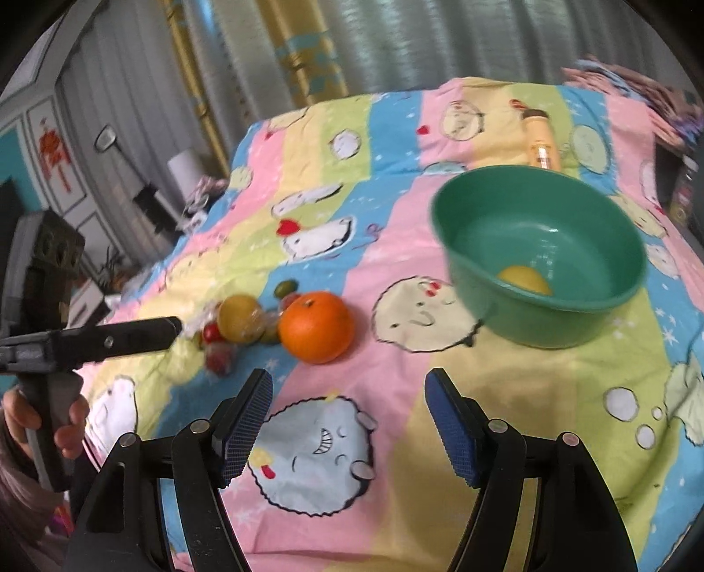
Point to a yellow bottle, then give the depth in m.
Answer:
[543,141], 0.336 m

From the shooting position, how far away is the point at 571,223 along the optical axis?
0.727 feet

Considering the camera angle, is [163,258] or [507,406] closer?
[507,406]

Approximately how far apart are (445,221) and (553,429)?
0.199m

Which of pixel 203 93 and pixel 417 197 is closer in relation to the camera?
pixel 417 197

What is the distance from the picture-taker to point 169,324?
12.1 centimetres

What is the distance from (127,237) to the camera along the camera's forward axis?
1687mm

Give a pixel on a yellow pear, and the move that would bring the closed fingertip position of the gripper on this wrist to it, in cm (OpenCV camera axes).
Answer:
[526,278], offset (13.2, -5.4, 4.4)

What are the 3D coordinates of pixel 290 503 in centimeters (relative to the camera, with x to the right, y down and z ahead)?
(-3.9, 13.2, 13.9)

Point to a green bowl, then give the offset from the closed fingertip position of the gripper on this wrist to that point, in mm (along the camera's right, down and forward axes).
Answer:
(541,260), offset (210, -81, 113)

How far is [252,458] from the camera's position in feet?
0.559

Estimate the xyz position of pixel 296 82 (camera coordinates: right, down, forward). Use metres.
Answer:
(-0.214, -0.881, 0.816)

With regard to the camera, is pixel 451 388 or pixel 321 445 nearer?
pixel 451 388

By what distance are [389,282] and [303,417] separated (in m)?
0.153

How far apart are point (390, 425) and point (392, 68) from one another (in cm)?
108.7

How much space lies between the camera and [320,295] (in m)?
0.229

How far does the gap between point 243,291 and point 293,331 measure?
0.182m

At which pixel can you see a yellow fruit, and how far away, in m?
(240, 317), 0.254 m

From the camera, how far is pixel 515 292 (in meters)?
0.140

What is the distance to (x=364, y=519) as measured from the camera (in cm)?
11.9

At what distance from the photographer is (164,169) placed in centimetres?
122.0
